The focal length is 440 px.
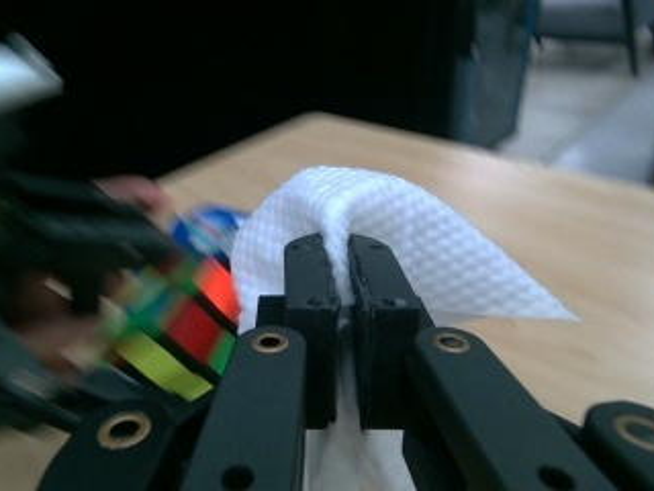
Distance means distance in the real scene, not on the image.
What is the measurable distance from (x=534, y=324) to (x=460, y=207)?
15.8 centimetres

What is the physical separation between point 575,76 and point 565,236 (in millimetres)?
3023

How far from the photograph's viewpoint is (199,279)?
0.140 metres

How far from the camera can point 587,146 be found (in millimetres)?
2040

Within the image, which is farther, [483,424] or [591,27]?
[591,27]

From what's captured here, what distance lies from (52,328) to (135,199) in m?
0.065

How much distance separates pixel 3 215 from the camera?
0.484ft

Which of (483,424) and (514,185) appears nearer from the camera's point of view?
(483,424)

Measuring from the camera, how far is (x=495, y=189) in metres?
0.463

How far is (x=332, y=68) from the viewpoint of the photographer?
4.751 ft

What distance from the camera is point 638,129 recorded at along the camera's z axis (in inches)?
84.22

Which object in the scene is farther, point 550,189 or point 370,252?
point 550,189

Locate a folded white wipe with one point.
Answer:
[395, 240]

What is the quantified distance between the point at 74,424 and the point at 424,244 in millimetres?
108

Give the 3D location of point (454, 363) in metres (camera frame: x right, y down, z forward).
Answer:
(0.019, 0.018, 0.067)

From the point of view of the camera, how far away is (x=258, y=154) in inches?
22.97

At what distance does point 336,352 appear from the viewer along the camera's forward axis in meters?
0.079

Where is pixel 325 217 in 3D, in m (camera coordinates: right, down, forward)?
(0.000, -0.007, 0.112)
